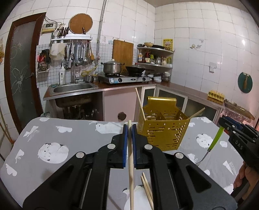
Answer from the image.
- does the desk at pixel 53,142 sit closer to the lens than the surface at 167,25 does
(Y/N)
= Y
- Out of the sink at pixel 72,87 and the surface at 127,170, which one is the farther away?
= sink at pixel 72,87
- How much distance lies between the sink at pixel 72,87 and the desk at pixel 53,142, point to point? (Unit: centimeters) Just the number.
= 84.9
